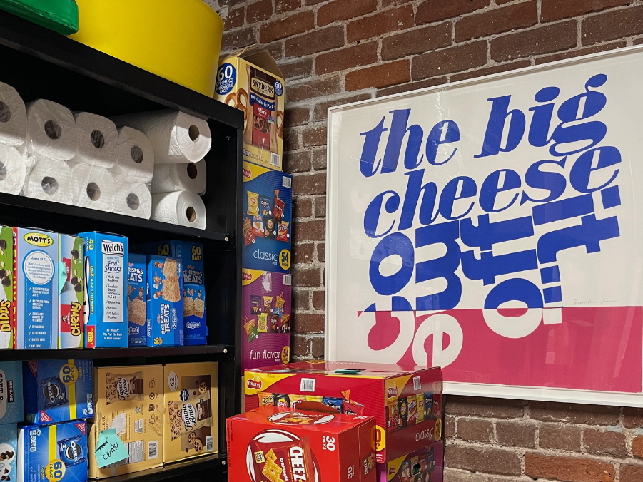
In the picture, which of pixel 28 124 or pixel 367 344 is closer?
pixel 28 124

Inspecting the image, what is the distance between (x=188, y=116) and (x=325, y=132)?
58 centimetres

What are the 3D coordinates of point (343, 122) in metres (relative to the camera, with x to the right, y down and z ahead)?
(0.08, -0.40, 2.28)

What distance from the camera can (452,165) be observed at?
2.05m

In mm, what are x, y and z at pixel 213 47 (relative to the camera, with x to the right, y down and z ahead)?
(-323, -580, 2003)

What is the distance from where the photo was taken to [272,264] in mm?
2246

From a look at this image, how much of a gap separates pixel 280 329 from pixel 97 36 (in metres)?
1.08

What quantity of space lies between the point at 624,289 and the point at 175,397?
4.12ft

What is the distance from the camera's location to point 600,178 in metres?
1.82

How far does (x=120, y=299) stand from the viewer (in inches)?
67.5

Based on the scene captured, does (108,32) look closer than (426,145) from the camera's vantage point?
Yes

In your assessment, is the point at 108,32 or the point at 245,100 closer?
the point at 108,32

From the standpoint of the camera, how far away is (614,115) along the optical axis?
1.82 m

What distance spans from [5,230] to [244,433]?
2.39ft

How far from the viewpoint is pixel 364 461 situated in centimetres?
157

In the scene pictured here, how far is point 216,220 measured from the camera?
6.90ft

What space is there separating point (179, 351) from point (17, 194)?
0.60 m

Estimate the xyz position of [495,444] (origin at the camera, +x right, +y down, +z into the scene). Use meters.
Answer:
(0.50, 0.59, 1.95)

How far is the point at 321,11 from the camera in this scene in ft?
7.88

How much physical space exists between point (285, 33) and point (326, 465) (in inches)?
63.6

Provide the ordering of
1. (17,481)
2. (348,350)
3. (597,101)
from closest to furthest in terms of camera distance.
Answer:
(17,481) → (597,101) → (348,350)

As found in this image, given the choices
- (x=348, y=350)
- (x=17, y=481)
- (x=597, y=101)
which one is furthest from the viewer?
(x=348, y=350)

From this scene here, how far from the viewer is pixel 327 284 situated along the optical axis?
7.43 feet
